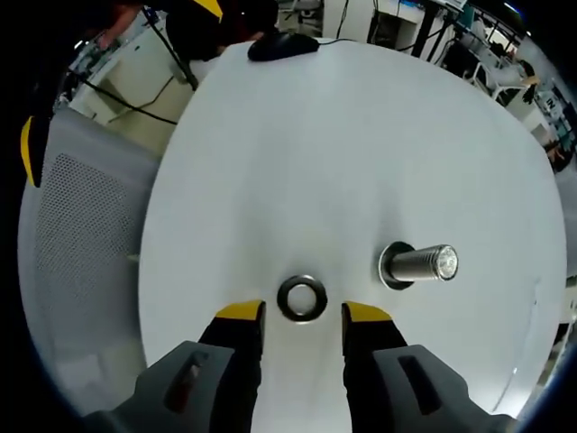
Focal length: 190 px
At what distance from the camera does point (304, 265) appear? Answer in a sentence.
Point (304, 265) sits about 13.4 cm away.
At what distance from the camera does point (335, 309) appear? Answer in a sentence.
Point (335, 309) sits about 12.5 cm away.
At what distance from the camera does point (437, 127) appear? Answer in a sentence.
Point (437, 127) sits about 16.5 cm away.
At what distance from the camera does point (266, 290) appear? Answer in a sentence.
Point (266, 290) sits about 13.1 cm away.
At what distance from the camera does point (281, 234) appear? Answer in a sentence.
Point (281, 234) sits about 14.1 cm away.
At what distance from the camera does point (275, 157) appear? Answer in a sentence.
Point (275, 157) sits about 15.8 cm away.
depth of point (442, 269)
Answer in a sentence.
The camera is 6.7 cm from point (442, 269).
